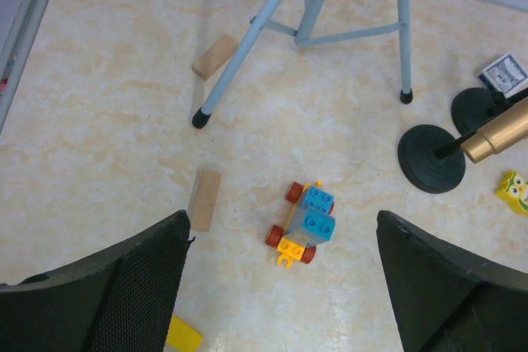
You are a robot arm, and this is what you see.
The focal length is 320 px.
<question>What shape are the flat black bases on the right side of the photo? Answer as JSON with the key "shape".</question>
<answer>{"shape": "round"}</answer>
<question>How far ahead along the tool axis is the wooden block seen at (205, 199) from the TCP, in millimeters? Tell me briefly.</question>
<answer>I'd say 156 millimeters.</answer>
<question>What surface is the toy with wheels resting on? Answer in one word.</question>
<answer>Floor</answer>
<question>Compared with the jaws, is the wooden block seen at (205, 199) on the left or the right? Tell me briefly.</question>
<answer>I'd say left.</answer>
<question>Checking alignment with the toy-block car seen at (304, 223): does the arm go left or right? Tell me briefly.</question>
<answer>Right.</answer>
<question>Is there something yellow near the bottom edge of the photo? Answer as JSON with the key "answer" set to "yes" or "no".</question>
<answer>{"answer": "yes"}</answer>
